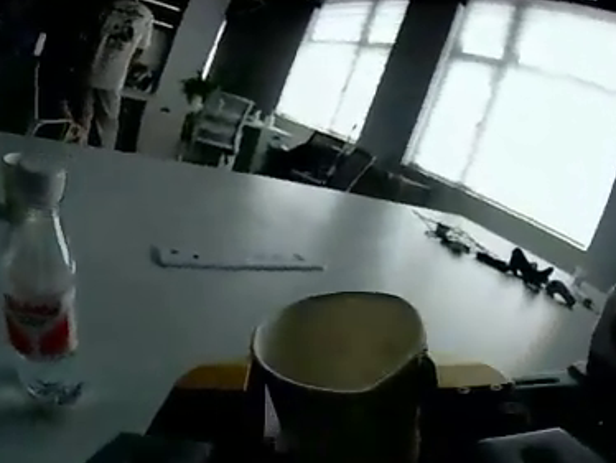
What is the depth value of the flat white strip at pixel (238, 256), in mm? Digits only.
548
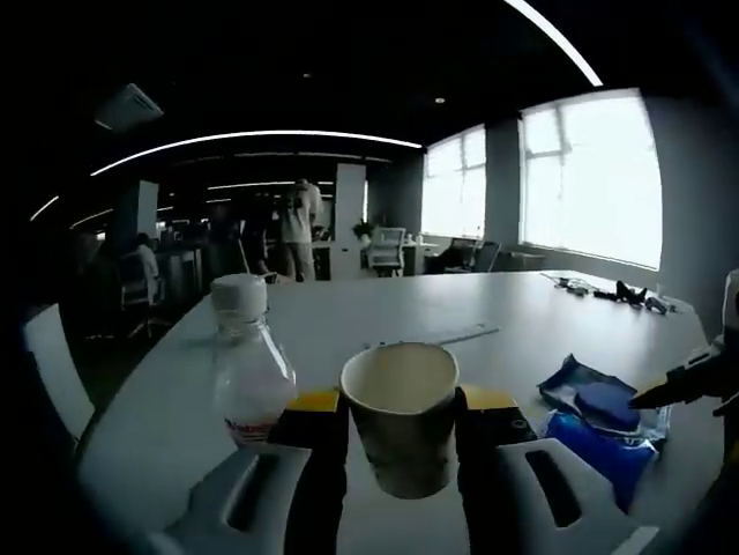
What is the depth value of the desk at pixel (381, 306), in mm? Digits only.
640
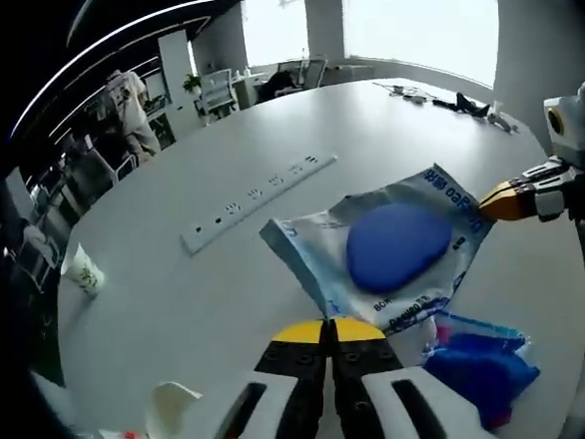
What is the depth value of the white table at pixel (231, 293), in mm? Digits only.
212
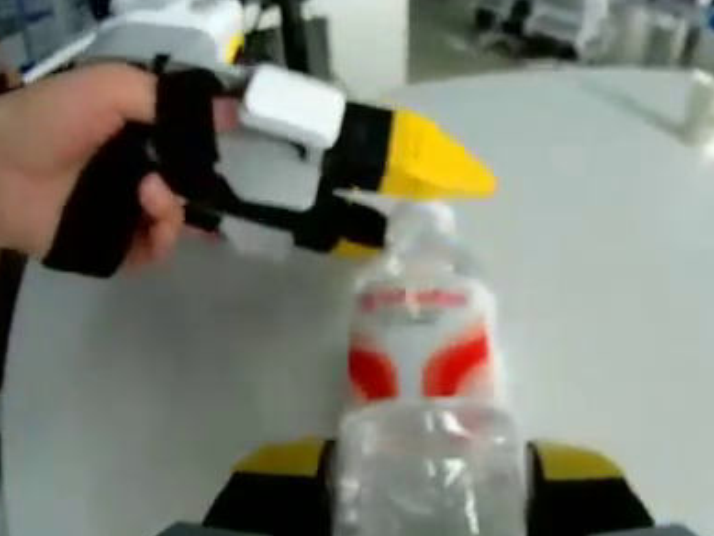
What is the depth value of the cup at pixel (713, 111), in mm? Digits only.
261
